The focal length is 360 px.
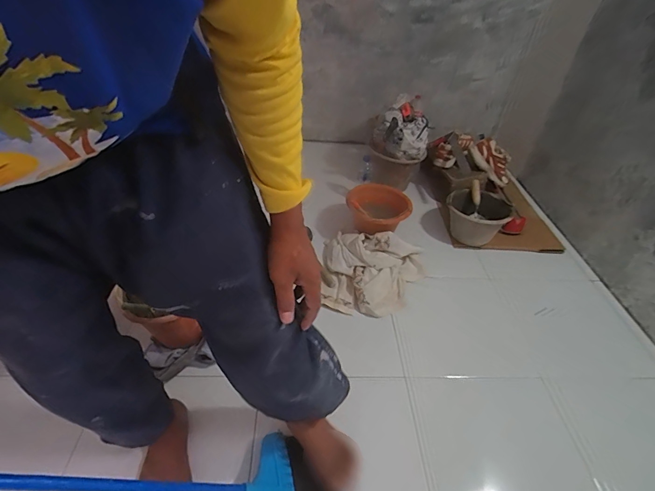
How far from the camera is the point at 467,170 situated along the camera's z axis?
167.6cm

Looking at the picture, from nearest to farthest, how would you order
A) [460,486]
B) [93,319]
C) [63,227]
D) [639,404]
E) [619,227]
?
[63,227]
[93,319]
[639,404]
[619,227]
[460,486]

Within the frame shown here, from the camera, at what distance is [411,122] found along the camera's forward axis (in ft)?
5.472

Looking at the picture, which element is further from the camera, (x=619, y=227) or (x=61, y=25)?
(x=619, y=227)

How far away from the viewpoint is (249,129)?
41.9 cm

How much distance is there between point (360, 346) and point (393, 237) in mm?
455

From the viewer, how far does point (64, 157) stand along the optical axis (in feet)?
0.853

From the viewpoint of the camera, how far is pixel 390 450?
3.147 ft

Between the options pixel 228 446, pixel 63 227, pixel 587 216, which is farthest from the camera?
pixel 587 216

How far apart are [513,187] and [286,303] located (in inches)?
73.02

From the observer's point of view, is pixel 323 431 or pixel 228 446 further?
pixel 228 446

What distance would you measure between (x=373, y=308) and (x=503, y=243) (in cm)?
78.0

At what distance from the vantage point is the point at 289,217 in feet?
1.566

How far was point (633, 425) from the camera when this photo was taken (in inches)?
43.14

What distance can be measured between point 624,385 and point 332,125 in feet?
6.005

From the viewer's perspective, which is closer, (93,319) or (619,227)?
(93,319)

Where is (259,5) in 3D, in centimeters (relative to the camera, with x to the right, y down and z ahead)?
(-5.2, -18.4, 28.0)

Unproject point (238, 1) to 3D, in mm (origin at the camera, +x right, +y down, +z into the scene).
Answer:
(-70, -191, 285)

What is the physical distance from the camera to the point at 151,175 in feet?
1.317

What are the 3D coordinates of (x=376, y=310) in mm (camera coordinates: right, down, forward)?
(164, 216, 1206)

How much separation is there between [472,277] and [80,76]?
57.39 inches

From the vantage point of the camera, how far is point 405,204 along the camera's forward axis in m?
1.468

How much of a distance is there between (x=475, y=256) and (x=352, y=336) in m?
0.704
